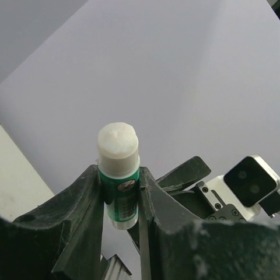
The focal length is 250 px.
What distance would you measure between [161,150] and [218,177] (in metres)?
0.595

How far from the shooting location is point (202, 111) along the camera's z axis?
2.829ft

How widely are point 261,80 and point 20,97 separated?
832mm

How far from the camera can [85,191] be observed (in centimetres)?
9.9

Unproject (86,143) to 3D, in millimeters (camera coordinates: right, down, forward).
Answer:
(-187, 14, 878)

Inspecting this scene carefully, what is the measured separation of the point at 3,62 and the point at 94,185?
0.852 m

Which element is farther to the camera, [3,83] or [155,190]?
[3,83]

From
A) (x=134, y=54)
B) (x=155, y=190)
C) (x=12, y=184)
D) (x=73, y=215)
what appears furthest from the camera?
(x=134, y=54)

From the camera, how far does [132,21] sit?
0.839 metres

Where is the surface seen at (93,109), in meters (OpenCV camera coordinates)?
(-0.161, -0.106, 0.869)

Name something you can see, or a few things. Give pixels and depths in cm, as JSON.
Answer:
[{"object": "glue tube", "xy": [119, 175], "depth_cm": 11.3}]

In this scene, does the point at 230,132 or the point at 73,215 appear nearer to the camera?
the point at 73,215

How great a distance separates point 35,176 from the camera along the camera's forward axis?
0.815 metres

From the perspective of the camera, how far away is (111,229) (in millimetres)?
890

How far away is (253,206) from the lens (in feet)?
0.857

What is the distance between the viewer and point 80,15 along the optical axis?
33.24 inches

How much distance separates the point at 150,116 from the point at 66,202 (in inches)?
31.00

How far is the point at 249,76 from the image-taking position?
84.8 cm
